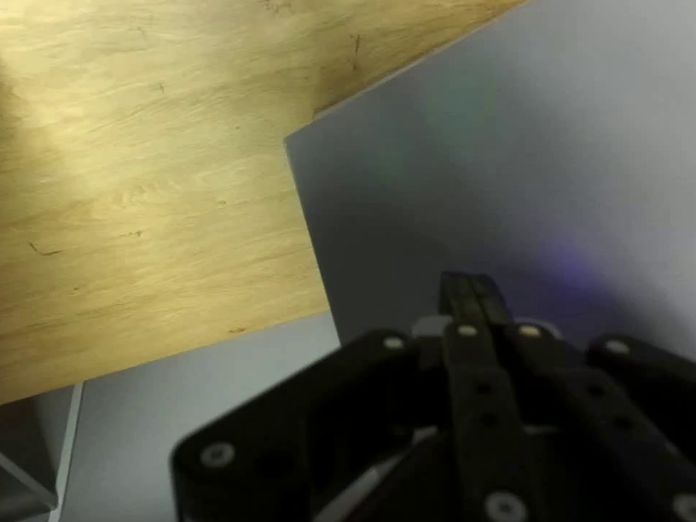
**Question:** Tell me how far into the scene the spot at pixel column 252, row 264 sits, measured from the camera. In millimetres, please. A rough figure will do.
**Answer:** 851 millimeters

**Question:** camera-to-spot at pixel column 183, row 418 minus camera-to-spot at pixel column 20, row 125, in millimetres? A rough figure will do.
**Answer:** 682 millimeters

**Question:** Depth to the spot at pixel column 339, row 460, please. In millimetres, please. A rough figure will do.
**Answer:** 107 millimeters

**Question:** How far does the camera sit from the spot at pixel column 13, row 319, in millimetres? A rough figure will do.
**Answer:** 810 millimeters

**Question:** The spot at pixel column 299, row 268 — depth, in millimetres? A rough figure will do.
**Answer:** 877 millimeters

